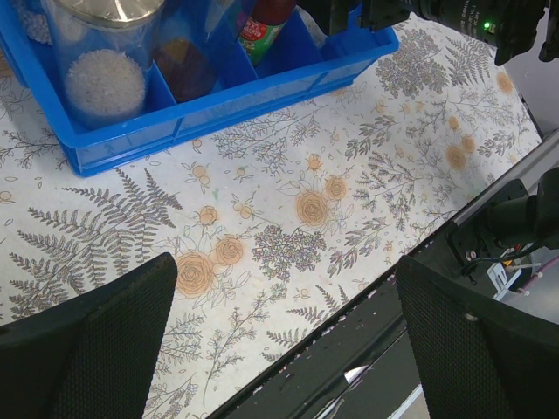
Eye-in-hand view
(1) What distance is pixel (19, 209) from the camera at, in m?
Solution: Close to 0.302 m.
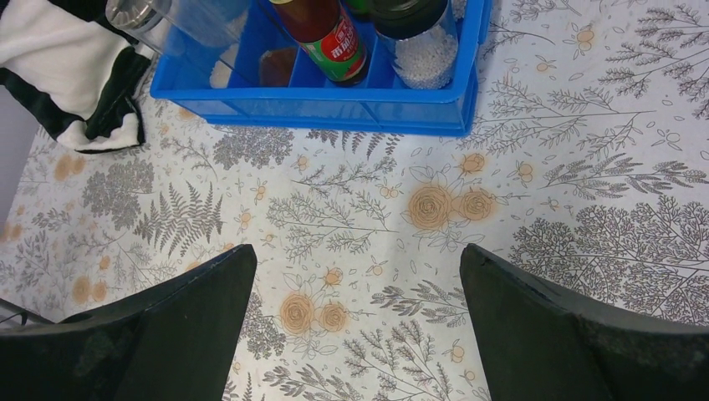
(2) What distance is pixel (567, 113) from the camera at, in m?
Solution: Close to 0.309 m.
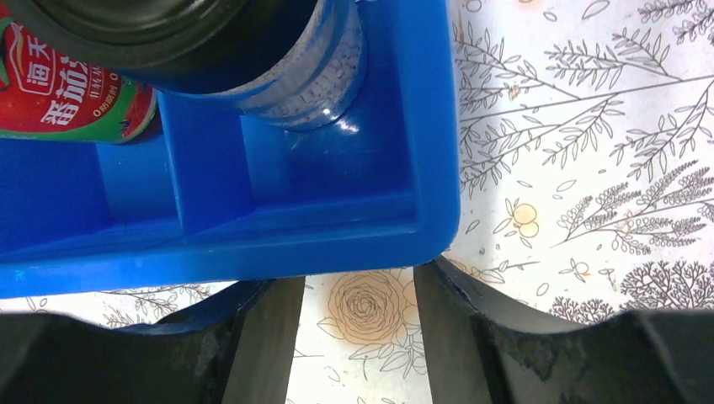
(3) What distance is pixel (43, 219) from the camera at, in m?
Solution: Close to 0.161 m.
